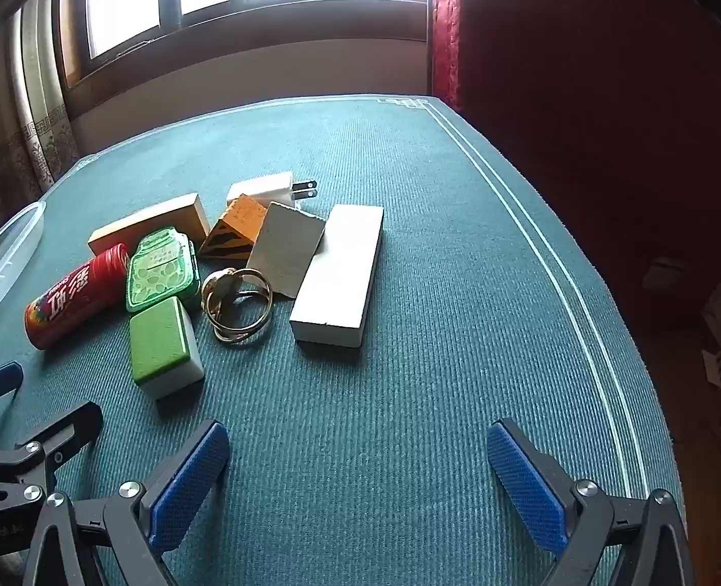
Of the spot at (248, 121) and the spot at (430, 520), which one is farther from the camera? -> The spot at (248, 121)
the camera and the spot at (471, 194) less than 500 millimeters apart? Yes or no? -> Yes
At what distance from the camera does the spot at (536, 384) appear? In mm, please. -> 119 millimeters
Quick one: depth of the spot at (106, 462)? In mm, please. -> 90 millimeters
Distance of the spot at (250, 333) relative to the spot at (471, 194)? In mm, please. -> 192 millimeters
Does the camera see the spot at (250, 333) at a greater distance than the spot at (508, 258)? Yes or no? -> No
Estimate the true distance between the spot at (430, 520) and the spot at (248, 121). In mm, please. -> 482 millimeters
